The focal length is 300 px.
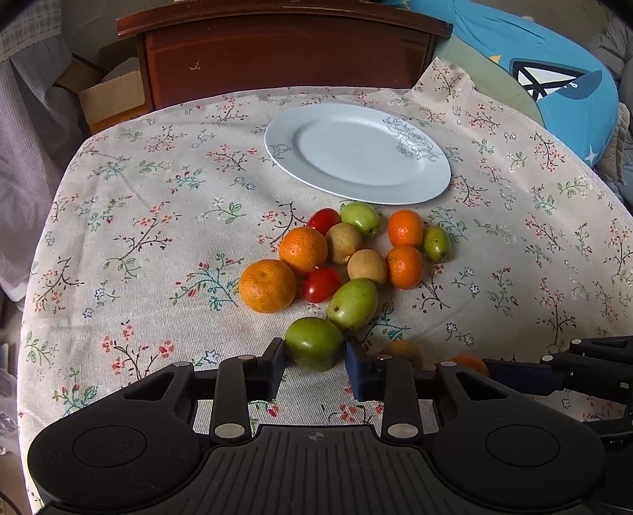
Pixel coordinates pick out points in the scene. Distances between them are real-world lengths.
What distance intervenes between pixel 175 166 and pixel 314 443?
295 mm

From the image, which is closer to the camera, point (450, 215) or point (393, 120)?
point (450, 215)

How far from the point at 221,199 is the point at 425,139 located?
0.253 metres

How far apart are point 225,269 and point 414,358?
0.134 m

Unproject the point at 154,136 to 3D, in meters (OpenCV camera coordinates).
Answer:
(-0.203, -0.171, 0.300)

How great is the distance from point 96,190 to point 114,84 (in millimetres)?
274

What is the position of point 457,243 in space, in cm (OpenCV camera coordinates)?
(12.4, -2.7, 23.9)

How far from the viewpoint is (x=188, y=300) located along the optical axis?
0.593 ft

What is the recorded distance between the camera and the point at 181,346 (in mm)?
162

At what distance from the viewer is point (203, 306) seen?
0.593ft

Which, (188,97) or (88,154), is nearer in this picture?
(88,154)

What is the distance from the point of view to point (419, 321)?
188 mm

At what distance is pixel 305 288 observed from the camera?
0.182 meters

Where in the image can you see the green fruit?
(314,342)

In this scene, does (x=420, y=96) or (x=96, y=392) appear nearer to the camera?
(x=96, y=392)

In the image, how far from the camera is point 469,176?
0.302 metres

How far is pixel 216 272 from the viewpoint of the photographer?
0.638 feet

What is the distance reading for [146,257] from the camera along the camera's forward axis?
19.8 cm
